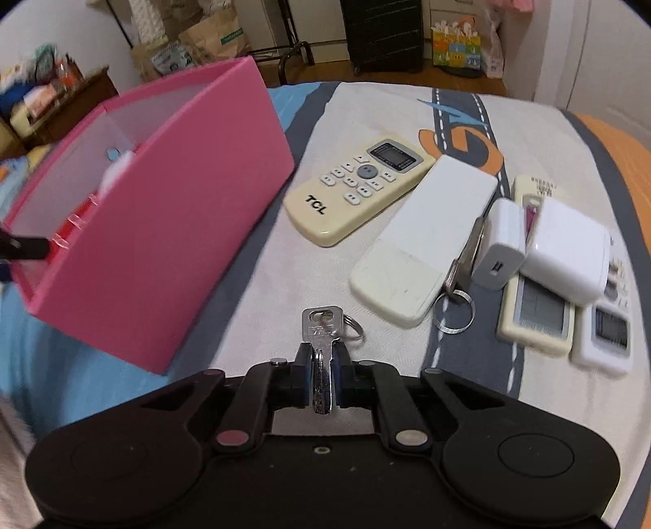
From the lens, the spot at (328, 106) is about 12 in away.
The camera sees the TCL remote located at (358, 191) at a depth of 8 in.
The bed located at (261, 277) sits 8 in from the camera.
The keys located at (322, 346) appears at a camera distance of 5 in.
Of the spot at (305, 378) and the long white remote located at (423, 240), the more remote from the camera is the long white remote located at (423, 240).
